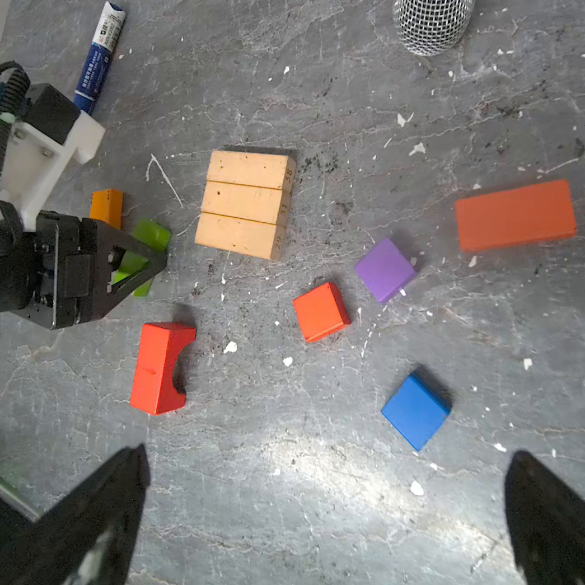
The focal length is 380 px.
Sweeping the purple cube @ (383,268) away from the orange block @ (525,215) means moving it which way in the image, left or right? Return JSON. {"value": "left"}
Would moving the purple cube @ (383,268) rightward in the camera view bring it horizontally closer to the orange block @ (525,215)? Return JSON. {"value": "yes"}
